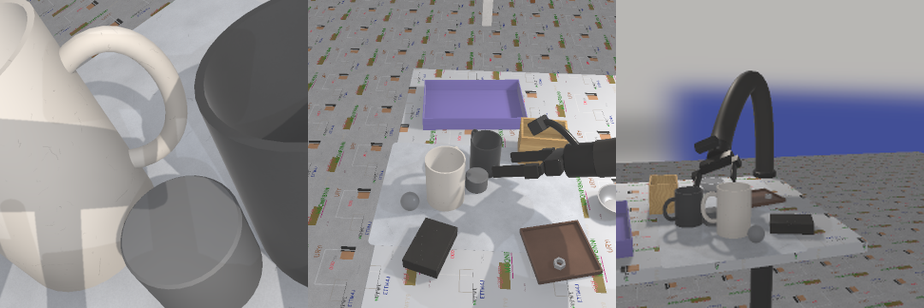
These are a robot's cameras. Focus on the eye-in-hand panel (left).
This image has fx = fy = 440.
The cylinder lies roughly 2.3 inches from the fingertips.
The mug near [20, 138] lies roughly 3.1 inches from the fingertips.
